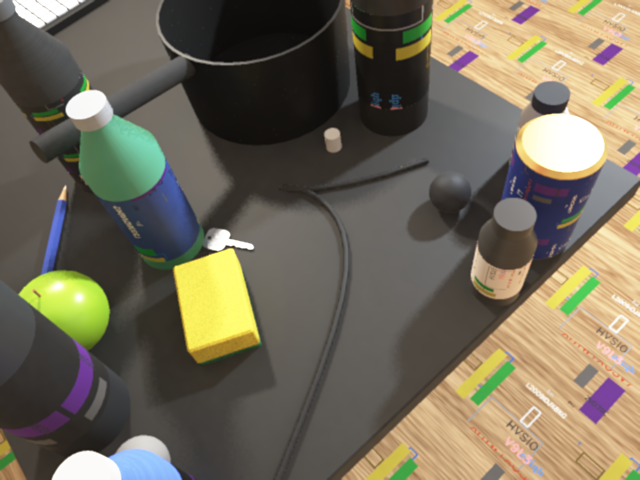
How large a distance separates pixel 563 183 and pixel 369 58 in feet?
0.728

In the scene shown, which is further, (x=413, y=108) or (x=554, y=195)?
(x=413, y=108)

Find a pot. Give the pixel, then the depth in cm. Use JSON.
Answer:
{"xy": [240, 89], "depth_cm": 55.8}

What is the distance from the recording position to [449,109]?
623 millimetres

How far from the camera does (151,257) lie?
21.07 inches

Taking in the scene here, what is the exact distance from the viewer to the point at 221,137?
0.640 m

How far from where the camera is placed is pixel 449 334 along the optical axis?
48.0 cm

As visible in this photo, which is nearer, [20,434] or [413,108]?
[20,434]

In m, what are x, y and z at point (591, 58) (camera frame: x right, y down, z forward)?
(0.738, -0.493, 1.524)

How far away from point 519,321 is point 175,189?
2.834 feet

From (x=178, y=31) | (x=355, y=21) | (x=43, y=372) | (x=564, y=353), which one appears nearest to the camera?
(x=43, y=372)

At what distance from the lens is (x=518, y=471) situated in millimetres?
991

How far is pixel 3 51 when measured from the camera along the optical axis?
0.478 m

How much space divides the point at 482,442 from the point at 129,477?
866 millimetres

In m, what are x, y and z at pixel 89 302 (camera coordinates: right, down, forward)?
(-0.196, 0.053, 0.478)

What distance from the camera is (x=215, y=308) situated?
0.482m

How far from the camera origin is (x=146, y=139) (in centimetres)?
45.5

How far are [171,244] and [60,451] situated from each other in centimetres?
19.3
